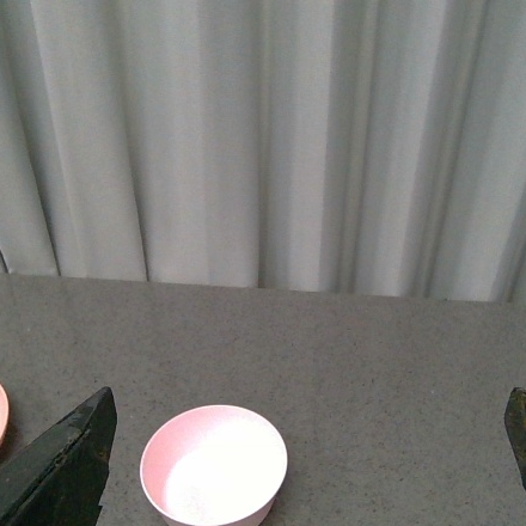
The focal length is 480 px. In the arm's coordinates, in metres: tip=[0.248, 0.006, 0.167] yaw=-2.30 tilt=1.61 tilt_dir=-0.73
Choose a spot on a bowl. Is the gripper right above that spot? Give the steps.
Bowl: at (212, 465)
Where the gripper would land: below the picture
Offset right in the picture: about -0.061 m
Offset up in the picture: about 0.242 m
Picture right, in the arm's axes = (cos(yaw), sin(yaw)) = (cos(-2.30), sin(-2.30)) = (-0.666, -0.746)
Picture up, in the arm's axes = (-sin(yaw), cos(yaw)) = (0.746, -0.666)
Move = offset right * picture right + offset up * picture up = -0.061 * (-0.666, -0.746) + 0.242 * (0.746, -0.666) = (0.221, -0.116) m
New position = tip + move = (0.248, 0.006) + (0.221, -0.116) = (0.469, -0.110) m
Length of the move = sqrt(0.221^2 + (-0.116)^2) = 0.250 m
Lined up (within 0.02 m)? 0.250 >= 0.02, so no
